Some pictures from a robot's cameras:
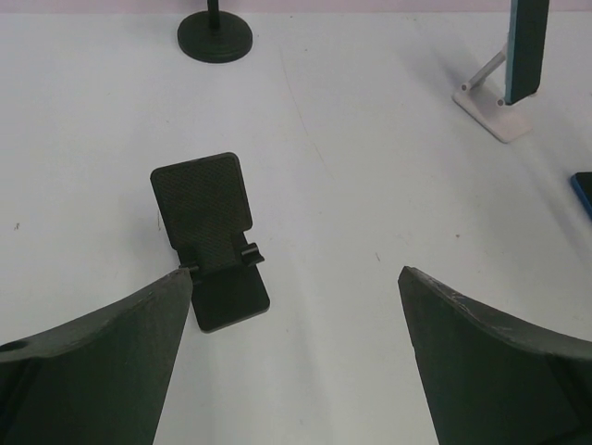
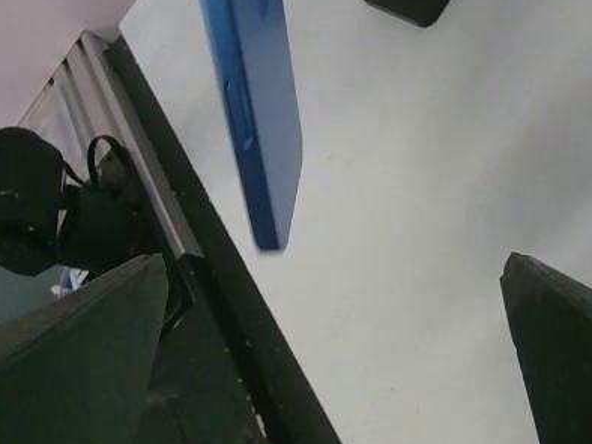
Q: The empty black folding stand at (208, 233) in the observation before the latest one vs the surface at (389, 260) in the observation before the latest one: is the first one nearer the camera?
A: Yes.
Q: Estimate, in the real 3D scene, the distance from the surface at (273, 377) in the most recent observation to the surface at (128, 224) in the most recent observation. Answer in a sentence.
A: That's roughly 182 millimeters.
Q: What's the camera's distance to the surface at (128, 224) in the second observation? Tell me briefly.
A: About 474 millimeters.
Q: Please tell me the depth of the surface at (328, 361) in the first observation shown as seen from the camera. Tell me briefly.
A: Depth: 339 millimeters.
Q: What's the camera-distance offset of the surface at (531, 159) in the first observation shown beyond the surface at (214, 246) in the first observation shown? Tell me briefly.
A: About 200 millimeters further away.
